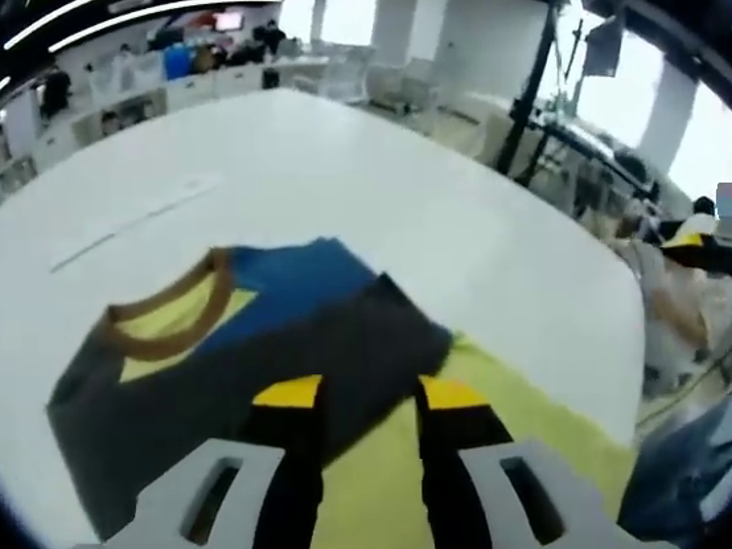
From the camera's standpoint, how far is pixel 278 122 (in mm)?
532

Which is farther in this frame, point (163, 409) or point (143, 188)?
point (143, 188)

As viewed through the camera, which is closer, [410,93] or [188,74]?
[188,74]

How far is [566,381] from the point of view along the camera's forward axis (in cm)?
19.3

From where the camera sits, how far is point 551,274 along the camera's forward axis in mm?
294

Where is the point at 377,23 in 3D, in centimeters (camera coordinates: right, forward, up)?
(15.1, 285.3, 363.5)

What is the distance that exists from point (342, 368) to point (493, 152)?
99.79 inches

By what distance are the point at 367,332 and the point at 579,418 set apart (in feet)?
0.672

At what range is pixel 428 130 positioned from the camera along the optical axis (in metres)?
2.982

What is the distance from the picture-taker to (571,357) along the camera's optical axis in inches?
8.32

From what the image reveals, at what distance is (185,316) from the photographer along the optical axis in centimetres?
19.2

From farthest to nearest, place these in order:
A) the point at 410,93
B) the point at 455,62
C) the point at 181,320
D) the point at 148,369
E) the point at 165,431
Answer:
the point at 455,62 > the point at 410,93 > the point at 181,320 > the point at 148,369 > the point at 165,431

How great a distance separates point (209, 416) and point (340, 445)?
0.086 m

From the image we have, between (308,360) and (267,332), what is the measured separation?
0.038 metres

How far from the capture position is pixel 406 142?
523mm

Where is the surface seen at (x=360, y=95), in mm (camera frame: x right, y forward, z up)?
(-53, 1975, 1464)

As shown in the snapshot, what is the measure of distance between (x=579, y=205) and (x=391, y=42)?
10.842ft

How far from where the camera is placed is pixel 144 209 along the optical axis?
0.920 ft

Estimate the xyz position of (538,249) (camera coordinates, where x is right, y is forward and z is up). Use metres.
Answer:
(0.233, 0.327, 0.031)

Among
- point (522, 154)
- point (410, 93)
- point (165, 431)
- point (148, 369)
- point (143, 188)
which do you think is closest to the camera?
point (165, 431)

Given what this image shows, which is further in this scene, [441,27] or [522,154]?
[441,27]

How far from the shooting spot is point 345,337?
0.201 metres

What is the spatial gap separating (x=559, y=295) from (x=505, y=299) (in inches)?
3.38
